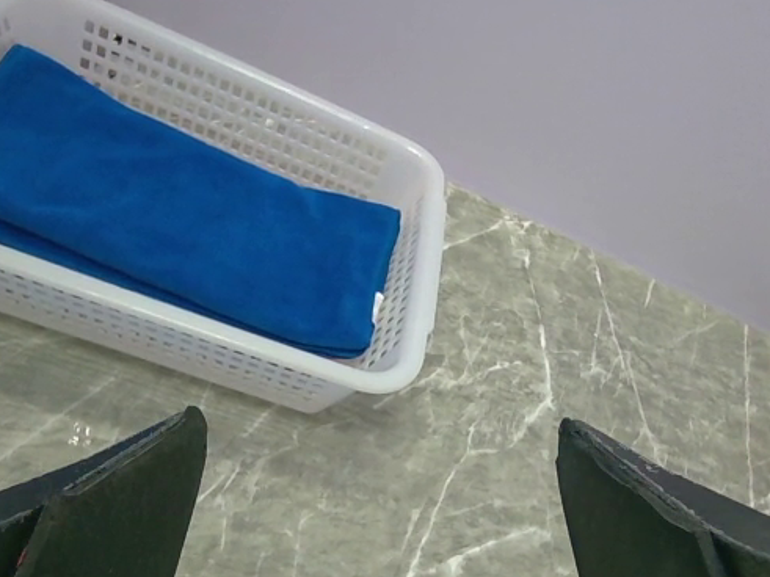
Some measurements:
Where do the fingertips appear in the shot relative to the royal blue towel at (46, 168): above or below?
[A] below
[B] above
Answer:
[A]
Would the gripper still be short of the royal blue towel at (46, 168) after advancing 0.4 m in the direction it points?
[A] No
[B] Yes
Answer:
[A]
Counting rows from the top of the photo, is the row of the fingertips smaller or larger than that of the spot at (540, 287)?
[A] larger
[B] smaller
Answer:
[A]
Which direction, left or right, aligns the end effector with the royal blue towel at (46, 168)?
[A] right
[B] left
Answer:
[B]
